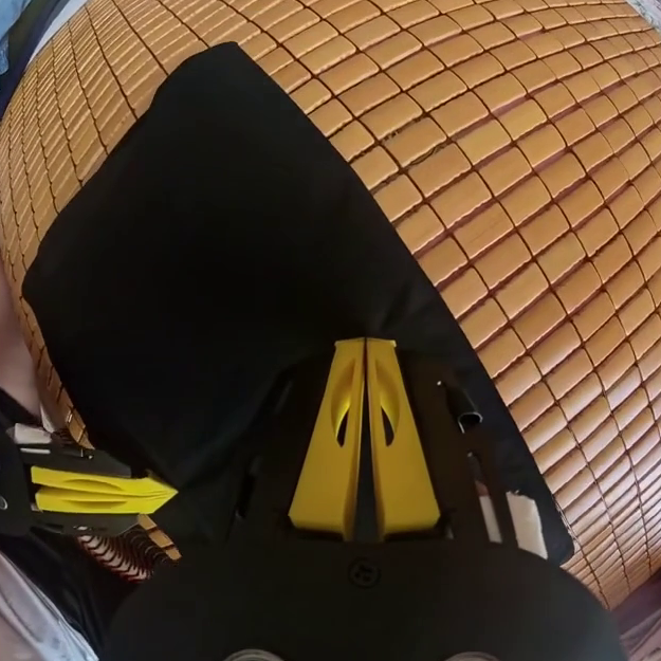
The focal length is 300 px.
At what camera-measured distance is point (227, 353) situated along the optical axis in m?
0.173

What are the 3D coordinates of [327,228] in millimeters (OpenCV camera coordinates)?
(-3, -55, 157)

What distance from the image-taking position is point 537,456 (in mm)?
155

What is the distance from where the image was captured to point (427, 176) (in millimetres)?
148

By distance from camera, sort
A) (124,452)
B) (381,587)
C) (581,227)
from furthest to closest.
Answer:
(124,452) > (581,227) > (381,587)

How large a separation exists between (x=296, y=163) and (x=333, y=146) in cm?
2.3

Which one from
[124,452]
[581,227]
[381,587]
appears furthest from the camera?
[124,452]

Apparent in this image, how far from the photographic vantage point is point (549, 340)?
0.148 meters

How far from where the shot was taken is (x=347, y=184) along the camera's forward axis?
15.3cm

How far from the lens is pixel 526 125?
132 millimetres

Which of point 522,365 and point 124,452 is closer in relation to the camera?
point 522,365

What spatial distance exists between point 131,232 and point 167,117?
0.080 meters

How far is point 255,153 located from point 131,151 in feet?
0.317

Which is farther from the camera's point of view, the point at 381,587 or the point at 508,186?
the point at 508,186

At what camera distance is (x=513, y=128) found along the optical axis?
134mm

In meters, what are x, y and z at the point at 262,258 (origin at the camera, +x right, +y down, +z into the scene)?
(-0.039, -0.041, 0.164)

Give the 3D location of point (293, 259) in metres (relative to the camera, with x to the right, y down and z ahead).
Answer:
(-0.021, -0.039, 0.162)

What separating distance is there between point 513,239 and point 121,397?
284 mm

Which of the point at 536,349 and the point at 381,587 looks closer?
the point at 381,587

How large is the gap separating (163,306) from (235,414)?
8.2 cm

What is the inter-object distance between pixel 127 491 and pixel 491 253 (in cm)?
28.4

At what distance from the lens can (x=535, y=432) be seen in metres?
0.154

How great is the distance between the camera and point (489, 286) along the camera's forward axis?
0.151 meters
